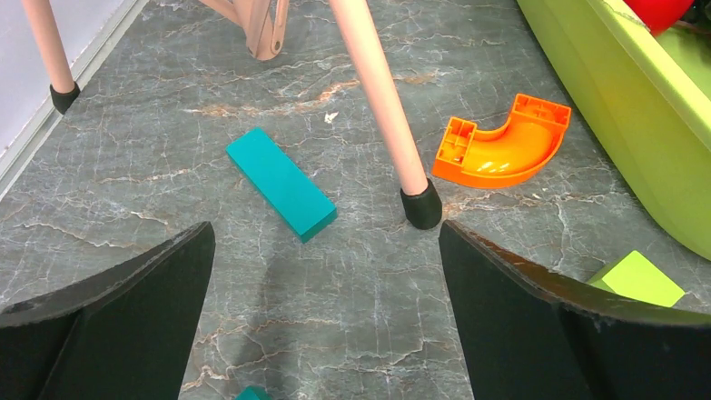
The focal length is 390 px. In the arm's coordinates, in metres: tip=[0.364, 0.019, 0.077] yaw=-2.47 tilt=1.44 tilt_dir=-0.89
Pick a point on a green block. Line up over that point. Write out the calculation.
Green block: at (629, 277)
Spot straight below the gripper: (336, 284)
Offset right in the picture ≈ 0.132 m
Offset up in the picture ≈ -0.008 m
Picture right, in the arm's axes = (cos(yaw), sin(yaw)) = (cos(-2.47), sin(-2.47)) = (-0.783, -0.622)
Picture up, in the arm's axes = (-sin(yaw), cos(yaw)) = (0.622, -0.783)
Move = offset right · picture right + offset up · picture up = 0.132 · (-0.783, -0.622) + (-0.008) · (0.622, -0.783) = (-0.108, -0.076) m
Goal = tip + move = (0.364, 0.019) + (-0.108, -0.076) = (0.256, -0.057) m
Distance to move = √((-0.108)² + (-0.076)²) = 0.132 m
Lined up already (within 0.02 m)? 0.132 ≥ 0.02, so no
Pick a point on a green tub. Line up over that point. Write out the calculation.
Green tub: at (635, 77)
Spot straight below the gripper: (336, 284)
Offset right in the picture ≈ 0.142 m
Offset up in the picture ≈ 0.072 m
Picture right, in the arm's axes = (cos(yaw), sin(yaw)) = (cos(-2.47), sin(-2.47)) = (-0.783, -0.622)
Picture up, in the arm's axes = (-sin(yaw), cos(yaw)) = (0.622, -0.783)
Move = offset right · picture right + offset up · picture up = 0.142 · (-0.783, -0.622) + 0.072 · (0.622, -0.783) = (-0.066, -0.145) m
Goal = tip + move = (0.364, 0.019) + (-0.066, -0.145) = (0.298, -0.126) m
Distance to move = √((-0.066)² + (-0.145)²) = 0.159 m
Lined up already (within 0.02 m)? 0.159 ≥ 0.02, so no
